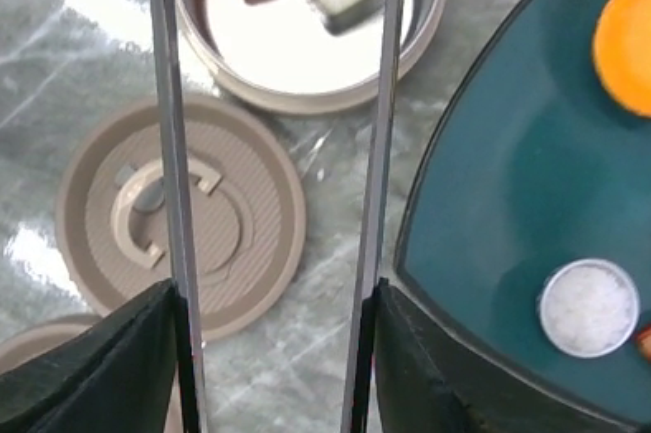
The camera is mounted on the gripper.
Operator: Ignore everything else; how wide is the small rice cup seen at (590, 299)?
Robot: 4.3 centimetres
Operator: How much distance lies between the small rice cup seen at (590, 299) and the teal plate seen at (539, 179), point to point?
Robot: 5.8 centimetres
